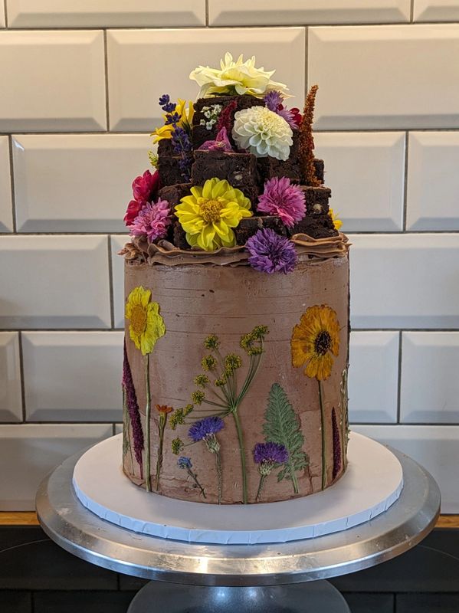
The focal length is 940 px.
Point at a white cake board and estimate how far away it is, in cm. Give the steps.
Position in the image: (240, 519)
Endpoints: (82, 503), (399, 494)
Size in pixels = sqrt((399 - 82)^2 + (503 - 494)^2) = 317 px
Physical size: about 23.5 cm
Depth = focal length * physical size / size in pixels = 940 * 23.5 / 317 = 69.7 cm
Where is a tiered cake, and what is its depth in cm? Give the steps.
Position in the image: (235, 302)
Endpoints: (229, 57), (235, 501)
Size in pixels = sqrt((235 - 229)^2 + (501 - 57)^2) = 444 px
Physical size: about 33.4 cm
Depth = focal length * physical size / size in pixels = 940 * 33.4 / 444 = 70.7 cm
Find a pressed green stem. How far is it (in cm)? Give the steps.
Position in the image: (148, 427)
Endpoints: (148, 353), (148, 491)
Size in pixels = 491 - 353 = 138 px
Physical size: about 10.7 cm
Depth = focal length * physical size / size in pixels = 940 * 10.7 / 138 = 72.9 cm
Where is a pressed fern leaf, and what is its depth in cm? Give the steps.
Position in the image: (285, 433)
Endpoints: (273, 383), (297, 492)
Size in pixels = sqrt((297 - 273)^2 + (492 - 383)^2) = 112 px
Physical size: about 8.4 cm
Depth = focal length * physical size / size in pixels = 940 * 8.4 / 112 = 70.5 cm
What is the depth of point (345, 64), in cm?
95.6
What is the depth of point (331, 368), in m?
0.732
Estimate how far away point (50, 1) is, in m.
0.955
